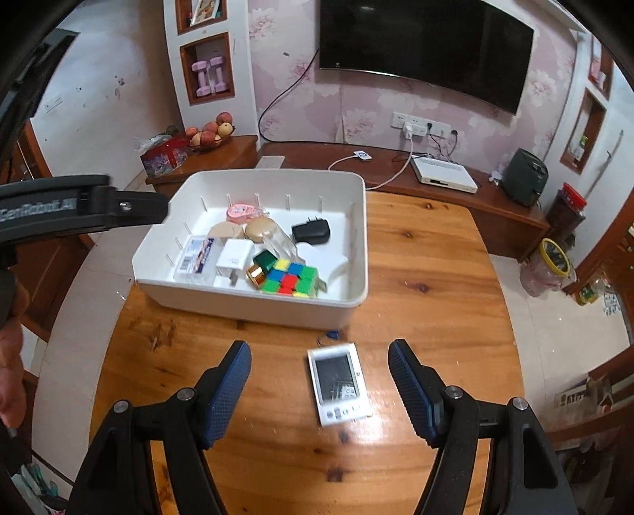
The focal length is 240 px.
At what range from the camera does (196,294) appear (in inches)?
9.95

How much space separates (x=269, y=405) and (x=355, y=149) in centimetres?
128.4

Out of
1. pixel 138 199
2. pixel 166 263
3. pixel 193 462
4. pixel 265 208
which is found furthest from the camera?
pixel 265 208

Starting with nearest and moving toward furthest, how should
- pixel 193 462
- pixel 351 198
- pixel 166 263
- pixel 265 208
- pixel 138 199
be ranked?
pixel 193 462
pixel 138 199
pixel 166 263
pixel 351 198
pixel 265 208

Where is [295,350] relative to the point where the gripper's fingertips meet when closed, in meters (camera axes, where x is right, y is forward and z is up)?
(-0.032, 0.161, -0.050)

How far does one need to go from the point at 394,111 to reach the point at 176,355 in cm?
134.6

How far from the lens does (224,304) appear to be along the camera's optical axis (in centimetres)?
26.5

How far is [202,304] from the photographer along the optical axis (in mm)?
280

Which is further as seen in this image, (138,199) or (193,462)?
(138,199)

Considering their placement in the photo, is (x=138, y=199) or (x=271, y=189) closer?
(x=138, y=199)

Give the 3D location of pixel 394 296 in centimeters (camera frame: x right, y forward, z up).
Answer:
(10.4, 33.6, -2.3)

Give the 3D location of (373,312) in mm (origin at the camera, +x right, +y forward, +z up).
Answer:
(71, 321, -44)

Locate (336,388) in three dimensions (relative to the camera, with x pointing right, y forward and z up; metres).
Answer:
(0.017, 0.242, -0.116)

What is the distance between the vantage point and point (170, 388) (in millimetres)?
250

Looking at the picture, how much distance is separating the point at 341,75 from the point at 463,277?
112.9 cm

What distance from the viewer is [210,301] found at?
0.871 ft

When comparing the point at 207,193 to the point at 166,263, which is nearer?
the point at 166,263

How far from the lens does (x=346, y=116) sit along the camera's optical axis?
3.527ft

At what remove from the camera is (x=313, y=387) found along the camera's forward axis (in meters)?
0.265

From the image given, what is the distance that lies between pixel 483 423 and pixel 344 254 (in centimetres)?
32.8

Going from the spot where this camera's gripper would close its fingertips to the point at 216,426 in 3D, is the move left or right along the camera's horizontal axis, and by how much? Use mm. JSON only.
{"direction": "left", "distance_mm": 37}

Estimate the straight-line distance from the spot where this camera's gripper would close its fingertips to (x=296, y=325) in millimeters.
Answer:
172

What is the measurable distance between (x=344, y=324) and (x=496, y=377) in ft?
0.777

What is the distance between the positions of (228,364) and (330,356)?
0.186 meters

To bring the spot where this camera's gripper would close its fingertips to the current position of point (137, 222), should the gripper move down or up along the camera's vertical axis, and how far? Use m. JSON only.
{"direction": "up", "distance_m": 0.065}

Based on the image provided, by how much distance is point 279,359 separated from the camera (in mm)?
283

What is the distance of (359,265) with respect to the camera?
0.294 metres
